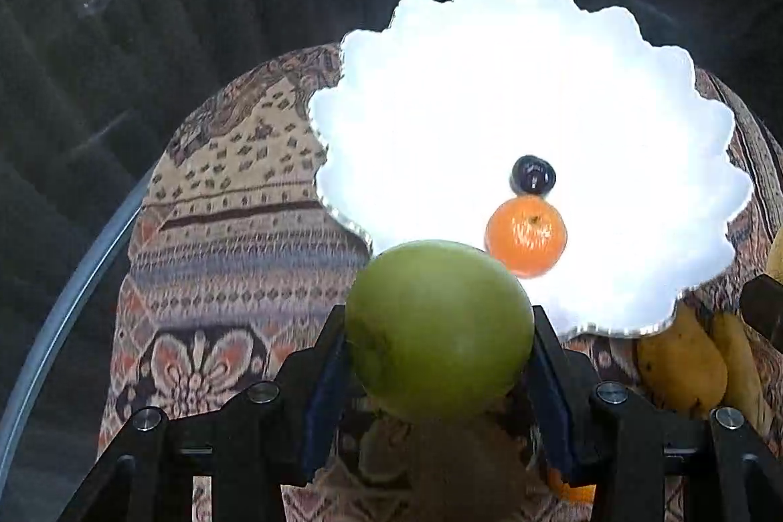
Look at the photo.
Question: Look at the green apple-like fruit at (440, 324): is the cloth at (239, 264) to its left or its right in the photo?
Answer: Left.

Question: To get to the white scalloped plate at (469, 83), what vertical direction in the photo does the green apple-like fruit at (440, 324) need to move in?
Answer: Up.

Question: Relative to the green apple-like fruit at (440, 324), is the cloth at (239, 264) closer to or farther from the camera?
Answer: Farther.

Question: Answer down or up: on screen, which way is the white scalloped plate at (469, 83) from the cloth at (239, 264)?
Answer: Up.

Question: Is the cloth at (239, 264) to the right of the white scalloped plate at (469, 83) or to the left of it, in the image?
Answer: Left.

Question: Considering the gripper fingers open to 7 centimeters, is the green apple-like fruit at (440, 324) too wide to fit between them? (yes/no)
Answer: No.

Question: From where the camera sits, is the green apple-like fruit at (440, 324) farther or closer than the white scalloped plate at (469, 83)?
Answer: Closer.

